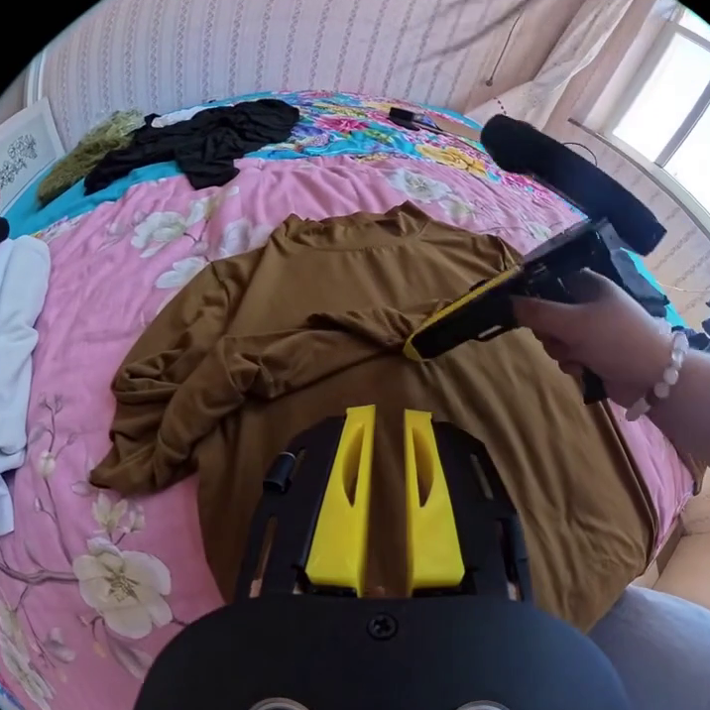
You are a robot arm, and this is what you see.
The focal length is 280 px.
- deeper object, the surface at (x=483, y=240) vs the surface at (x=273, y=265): The surface at (x=483, y=240).
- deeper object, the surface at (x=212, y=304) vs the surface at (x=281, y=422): The surface at (x=212, y=304).
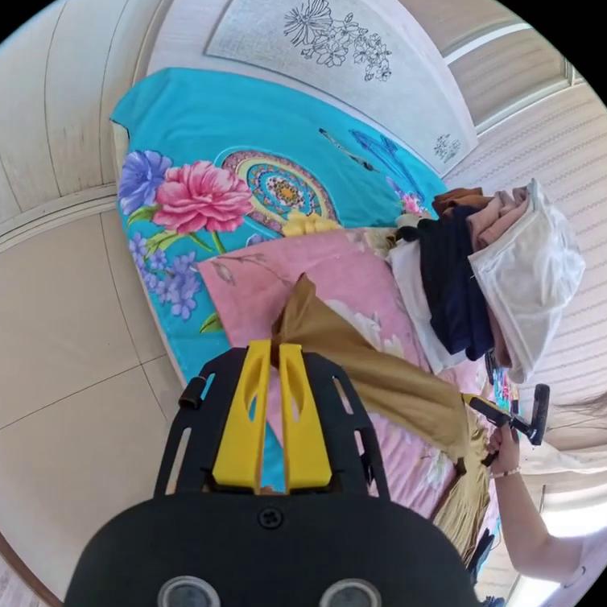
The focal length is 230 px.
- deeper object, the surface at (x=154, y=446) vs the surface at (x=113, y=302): The surface at (x=113, y=302).
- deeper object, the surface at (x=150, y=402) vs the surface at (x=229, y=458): The surface at (x=150, y=402).
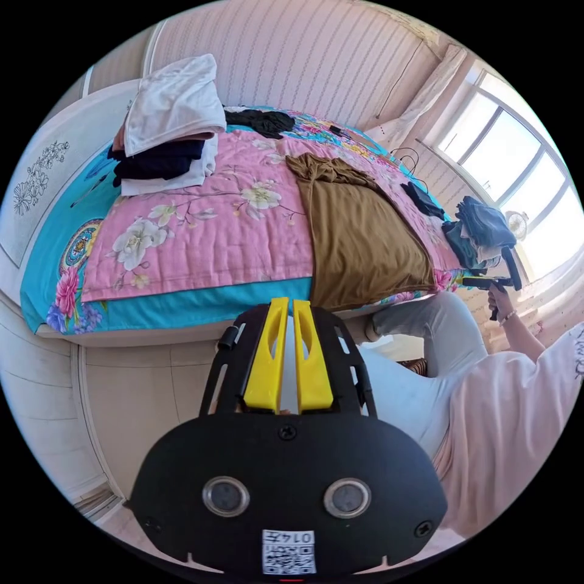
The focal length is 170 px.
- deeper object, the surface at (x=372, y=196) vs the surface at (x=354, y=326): The surface at (x=354, y=326).
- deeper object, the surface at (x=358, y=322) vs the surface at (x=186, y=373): The surface at (x=358, y=322).
